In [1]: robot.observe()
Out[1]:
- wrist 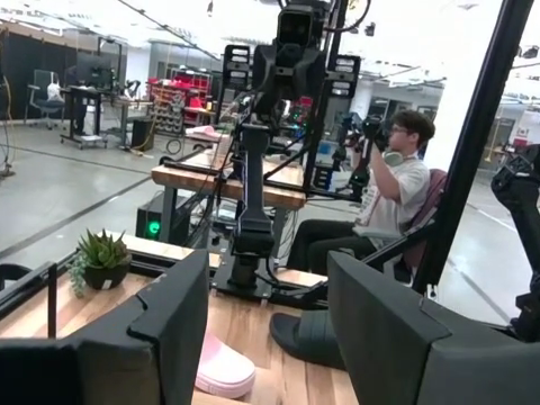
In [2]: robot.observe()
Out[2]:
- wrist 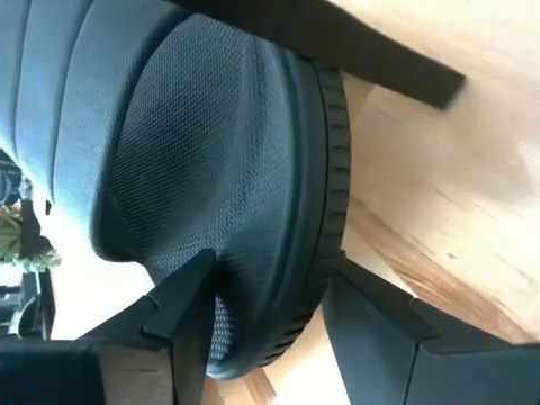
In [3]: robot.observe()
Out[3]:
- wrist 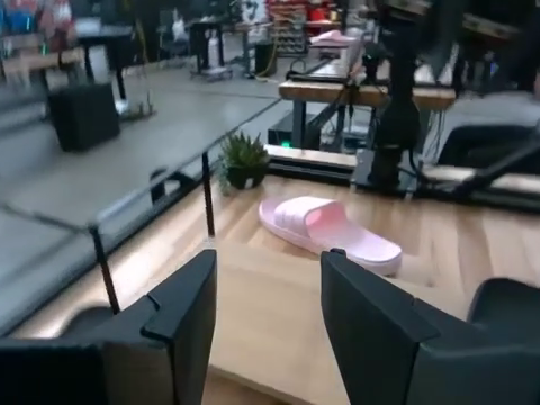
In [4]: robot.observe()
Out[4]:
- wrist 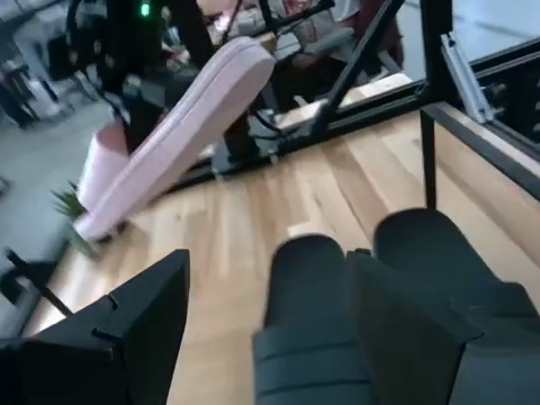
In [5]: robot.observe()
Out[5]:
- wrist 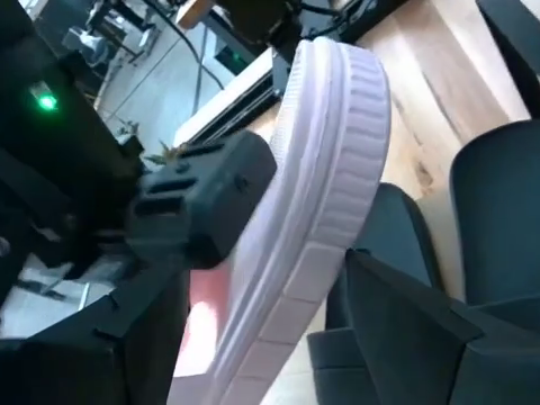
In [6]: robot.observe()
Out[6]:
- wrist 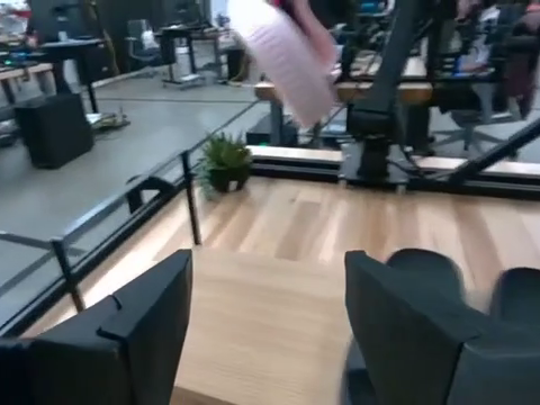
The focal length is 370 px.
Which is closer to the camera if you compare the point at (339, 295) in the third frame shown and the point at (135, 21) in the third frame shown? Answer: The point at (339, 295) in the third frame shown
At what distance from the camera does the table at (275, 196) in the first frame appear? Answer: ~1.67m
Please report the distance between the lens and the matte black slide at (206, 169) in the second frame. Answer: ~0.10m
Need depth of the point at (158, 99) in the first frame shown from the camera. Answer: ~5.30m
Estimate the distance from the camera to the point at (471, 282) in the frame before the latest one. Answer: ~0.22m
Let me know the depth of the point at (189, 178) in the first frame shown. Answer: ~1.86m
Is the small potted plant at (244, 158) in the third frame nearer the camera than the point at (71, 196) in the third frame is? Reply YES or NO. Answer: YES
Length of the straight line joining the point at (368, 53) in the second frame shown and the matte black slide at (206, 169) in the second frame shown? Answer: ~0.05m
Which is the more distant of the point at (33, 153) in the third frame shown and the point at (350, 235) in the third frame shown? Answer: The point at (33, 153) in the third frame shown
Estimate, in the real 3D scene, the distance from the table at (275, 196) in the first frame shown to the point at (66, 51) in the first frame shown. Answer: ~5.06m
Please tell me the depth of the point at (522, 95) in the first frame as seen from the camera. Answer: ~4.73m
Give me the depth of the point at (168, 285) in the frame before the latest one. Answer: ~0.08m
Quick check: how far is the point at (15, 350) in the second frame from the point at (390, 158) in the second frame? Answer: ~0.12m
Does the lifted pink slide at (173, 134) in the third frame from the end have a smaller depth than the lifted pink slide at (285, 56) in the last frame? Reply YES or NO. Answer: NO
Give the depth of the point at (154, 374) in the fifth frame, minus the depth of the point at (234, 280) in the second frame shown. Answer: -0.02m
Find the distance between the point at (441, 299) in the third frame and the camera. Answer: ~0.44m
